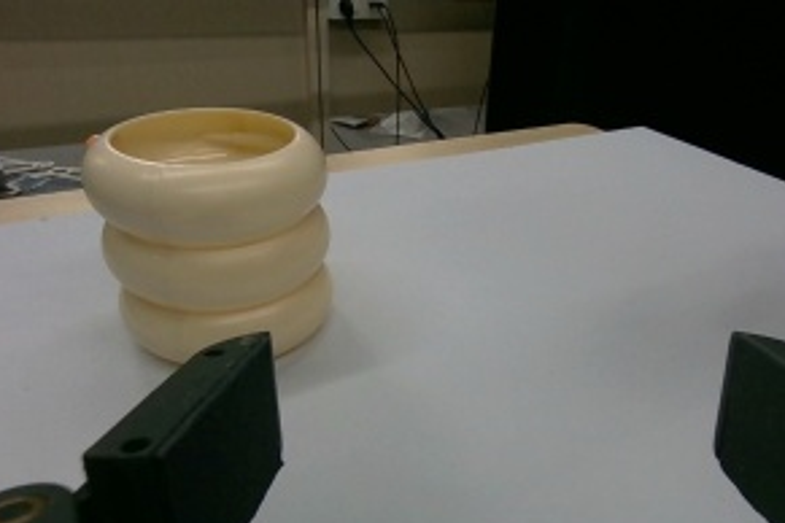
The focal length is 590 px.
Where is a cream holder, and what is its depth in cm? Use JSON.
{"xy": [203, 176], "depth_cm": 22.4}
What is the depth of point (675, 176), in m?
0.56
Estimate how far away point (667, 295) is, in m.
0.37
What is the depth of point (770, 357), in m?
0.09
